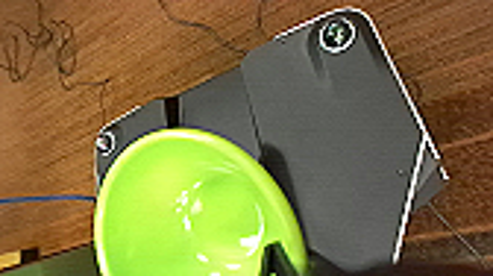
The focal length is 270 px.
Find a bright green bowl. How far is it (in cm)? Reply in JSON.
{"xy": [195, 209], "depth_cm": 15.9}
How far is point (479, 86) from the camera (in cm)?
56.8
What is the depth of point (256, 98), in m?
0.48
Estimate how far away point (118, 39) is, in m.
1.00
